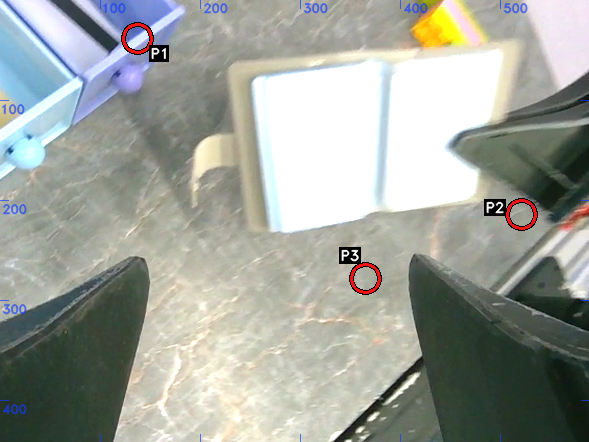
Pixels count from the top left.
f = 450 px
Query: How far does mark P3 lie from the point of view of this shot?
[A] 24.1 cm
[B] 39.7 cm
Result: [B]
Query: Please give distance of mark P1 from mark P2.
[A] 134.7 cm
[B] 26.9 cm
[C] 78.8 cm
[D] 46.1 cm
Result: [D]
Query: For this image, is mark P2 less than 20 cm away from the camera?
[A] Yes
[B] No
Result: [B]
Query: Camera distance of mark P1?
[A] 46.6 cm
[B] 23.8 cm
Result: [B]
